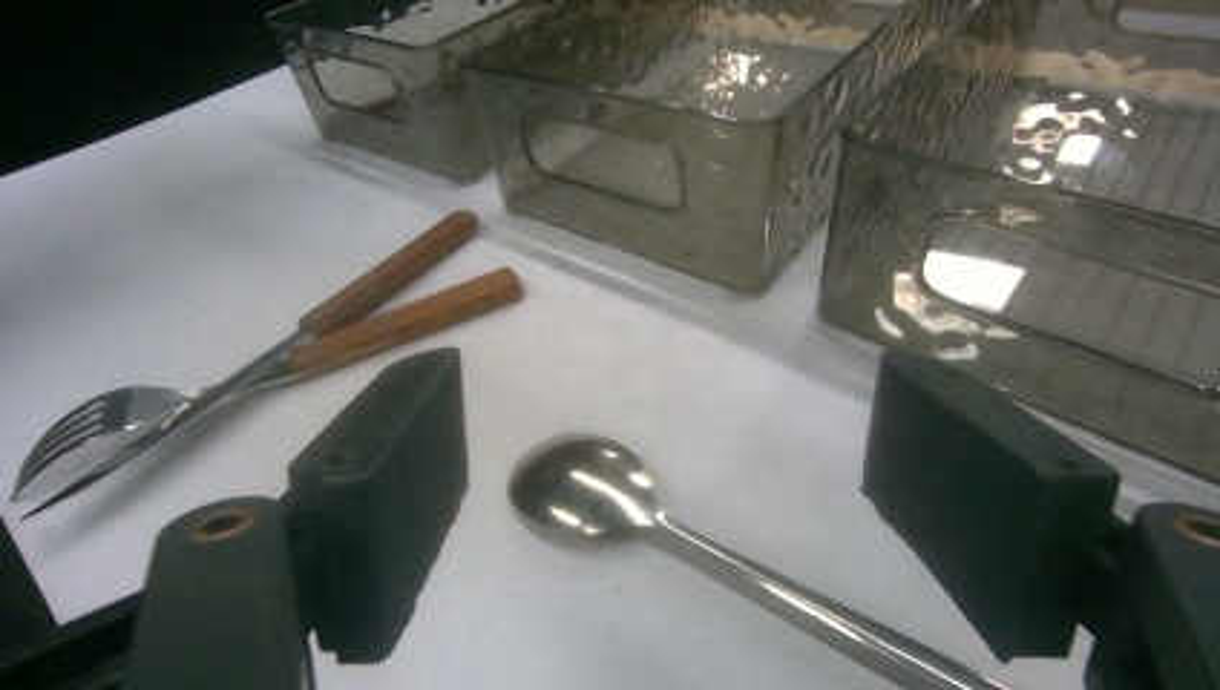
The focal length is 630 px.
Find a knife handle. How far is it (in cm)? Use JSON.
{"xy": [352, 303], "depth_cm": 27.1}
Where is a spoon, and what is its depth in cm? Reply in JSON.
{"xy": [582, 495], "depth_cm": 20.1}
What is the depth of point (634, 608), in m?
0.176
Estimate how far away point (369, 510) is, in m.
0.066
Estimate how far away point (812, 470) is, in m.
0.199
